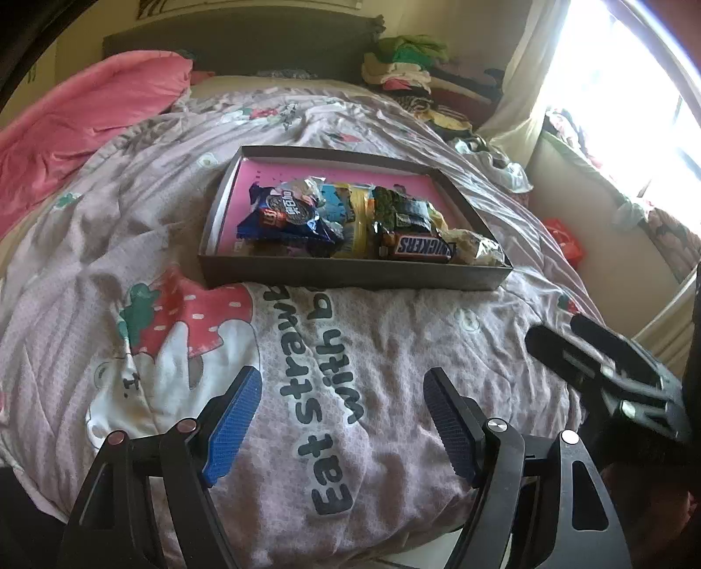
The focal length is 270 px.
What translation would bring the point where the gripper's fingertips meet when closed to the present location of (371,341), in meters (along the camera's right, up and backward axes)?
(0.020, 0.003, -0.076)

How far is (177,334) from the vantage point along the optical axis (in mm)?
155

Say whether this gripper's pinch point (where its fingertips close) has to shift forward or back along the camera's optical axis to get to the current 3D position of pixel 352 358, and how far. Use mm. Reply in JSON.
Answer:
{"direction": "forward", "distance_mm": 64}

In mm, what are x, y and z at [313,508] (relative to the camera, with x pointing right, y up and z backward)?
(-19, -125, -126)

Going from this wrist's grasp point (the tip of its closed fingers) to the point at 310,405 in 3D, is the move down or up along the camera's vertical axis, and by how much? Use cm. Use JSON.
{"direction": "down", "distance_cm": 3.3}

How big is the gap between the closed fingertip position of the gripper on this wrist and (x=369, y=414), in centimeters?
6.1

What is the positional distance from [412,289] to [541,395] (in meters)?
0.17

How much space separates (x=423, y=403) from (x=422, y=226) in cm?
15.2

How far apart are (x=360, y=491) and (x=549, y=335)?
13.8cm

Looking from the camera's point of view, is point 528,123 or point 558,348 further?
point 528,123

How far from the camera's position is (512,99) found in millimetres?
1121

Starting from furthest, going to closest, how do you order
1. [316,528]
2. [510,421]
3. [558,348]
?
[510,421] → [316,528] → [558,348]

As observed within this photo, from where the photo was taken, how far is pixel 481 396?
185 mm

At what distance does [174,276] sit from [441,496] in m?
0.25

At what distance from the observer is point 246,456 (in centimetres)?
13.2

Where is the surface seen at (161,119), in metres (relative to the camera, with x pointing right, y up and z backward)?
(-0.385, 0.377, -0.371)

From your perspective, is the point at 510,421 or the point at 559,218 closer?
the point at 510,421

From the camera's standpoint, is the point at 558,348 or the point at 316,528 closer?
the point at 558,348

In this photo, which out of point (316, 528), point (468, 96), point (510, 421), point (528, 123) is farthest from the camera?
point (468, 96)

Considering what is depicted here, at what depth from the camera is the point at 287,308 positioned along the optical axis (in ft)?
0.65

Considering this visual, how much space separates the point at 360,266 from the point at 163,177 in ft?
0.90

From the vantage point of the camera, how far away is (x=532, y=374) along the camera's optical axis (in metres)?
0.21

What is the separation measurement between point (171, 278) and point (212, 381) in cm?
8.8

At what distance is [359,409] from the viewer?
171 millimetres

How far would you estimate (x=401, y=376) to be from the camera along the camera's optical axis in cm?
19.3

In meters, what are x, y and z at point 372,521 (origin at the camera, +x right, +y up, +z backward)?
(0.017, -0.137, -0.125)

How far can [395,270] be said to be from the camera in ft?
0.72
